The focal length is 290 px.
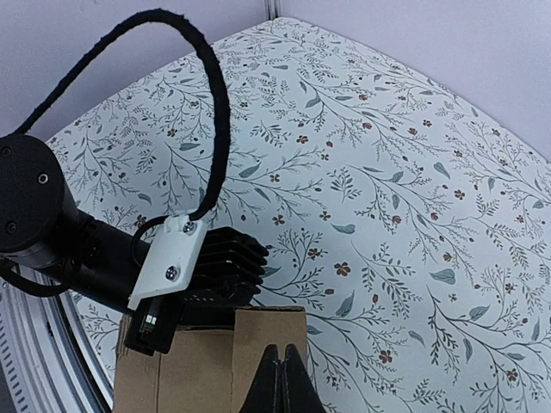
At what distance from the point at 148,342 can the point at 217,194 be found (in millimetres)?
105

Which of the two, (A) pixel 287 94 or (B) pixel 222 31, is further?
(B) pixel 222 31

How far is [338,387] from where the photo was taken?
237mm

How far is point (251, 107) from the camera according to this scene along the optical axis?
46.2 cm

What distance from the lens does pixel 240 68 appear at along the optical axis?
1.764 feet

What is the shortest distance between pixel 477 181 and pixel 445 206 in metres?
0.08

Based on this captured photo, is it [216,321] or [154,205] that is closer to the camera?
[216,321]

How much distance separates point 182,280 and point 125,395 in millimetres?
216

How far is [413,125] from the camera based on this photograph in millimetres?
423

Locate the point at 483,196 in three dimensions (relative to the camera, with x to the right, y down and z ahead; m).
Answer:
(0.291, -0.011, 0.342)

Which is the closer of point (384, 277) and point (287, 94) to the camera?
point (384, 277)

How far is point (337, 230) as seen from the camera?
1.089 feet

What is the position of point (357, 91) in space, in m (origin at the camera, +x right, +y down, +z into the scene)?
(0.142, -0.198, 0.474)

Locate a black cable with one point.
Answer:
(219, 95)

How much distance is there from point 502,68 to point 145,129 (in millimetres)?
633

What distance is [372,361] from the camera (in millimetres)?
249

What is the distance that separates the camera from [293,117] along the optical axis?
1.449 ft

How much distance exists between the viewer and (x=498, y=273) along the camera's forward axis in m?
0.28
